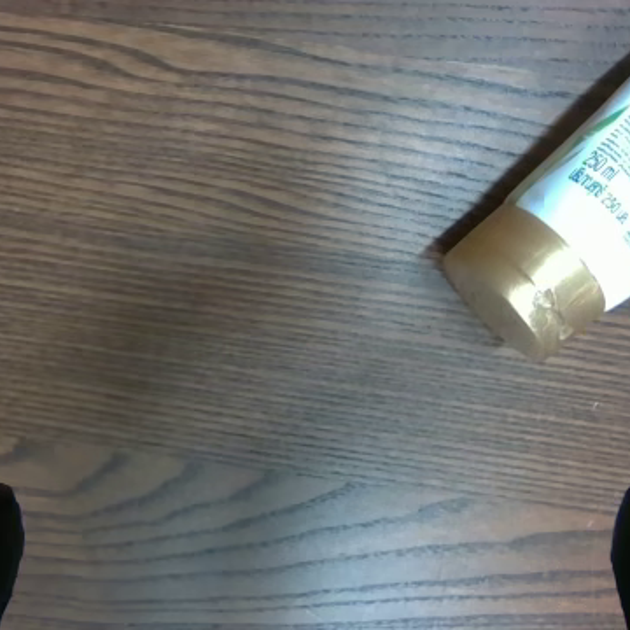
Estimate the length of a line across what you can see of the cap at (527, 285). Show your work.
Physical size ≈ 4.4 cm
Opposite edges: (476, 229), (572, 334)
Apparent size = √((572 - 476)² + (334 - 229)²) = 142 px
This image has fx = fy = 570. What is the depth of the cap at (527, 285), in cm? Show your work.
Depth = focal length × physical size / apparent size = 570 × 4.4 / 142 = 17.7 cm
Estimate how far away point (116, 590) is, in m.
0.24
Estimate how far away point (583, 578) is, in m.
0.24
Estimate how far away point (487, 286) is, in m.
0.18
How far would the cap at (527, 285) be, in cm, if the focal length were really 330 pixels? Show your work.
Depth = focal length × physical size / apparent size = 330 × 4.4 / 142 = 10.2 cm
